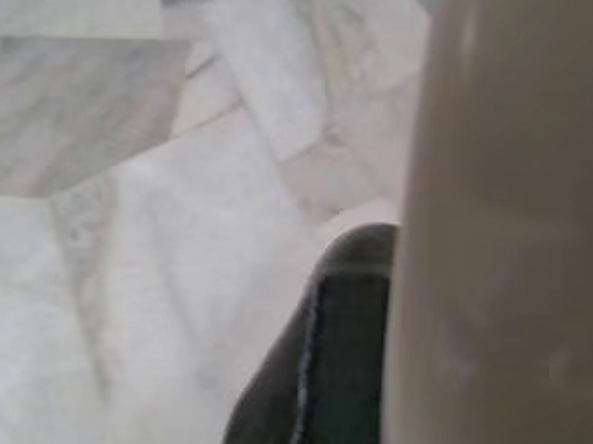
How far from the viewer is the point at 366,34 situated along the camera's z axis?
1.061 m

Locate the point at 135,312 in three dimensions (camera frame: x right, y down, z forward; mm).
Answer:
(-196, 112, 901)

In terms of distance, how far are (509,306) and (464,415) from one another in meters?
0.012

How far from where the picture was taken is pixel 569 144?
63mm

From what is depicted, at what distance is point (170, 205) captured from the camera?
0.972 metres

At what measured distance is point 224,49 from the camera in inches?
43.41

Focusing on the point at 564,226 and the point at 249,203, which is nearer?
the point at 564,226

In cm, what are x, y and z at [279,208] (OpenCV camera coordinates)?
(-2.1, -1.6, 93.2)

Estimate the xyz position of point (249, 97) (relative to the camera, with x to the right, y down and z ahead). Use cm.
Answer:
(-6.6, -17.9, 104.3)

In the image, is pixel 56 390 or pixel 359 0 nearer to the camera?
pixel 56 390

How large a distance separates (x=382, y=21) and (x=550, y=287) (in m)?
1.056

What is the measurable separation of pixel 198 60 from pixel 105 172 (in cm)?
22.4

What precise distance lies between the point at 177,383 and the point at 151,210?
0.814ft

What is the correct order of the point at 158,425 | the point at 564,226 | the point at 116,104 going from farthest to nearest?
the point at 116,104 > the point at 158,425 > the point at 564,226

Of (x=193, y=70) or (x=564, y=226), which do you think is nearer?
(x=564, y=226)

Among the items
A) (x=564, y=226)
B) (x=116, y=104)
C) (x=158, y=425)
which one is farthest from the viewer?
(x=116, y=104)

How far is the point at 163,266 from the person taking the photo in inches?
36.40

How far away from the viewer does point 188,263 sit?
92.0cm

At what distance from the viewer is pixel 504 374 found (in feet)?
0.213

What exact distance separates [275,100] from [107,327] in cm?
38.6

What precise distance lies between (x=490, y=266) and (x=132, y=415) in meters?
0.824

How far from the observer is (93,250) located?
96.0 centimetres

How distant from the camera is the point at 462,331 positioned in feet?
0.221
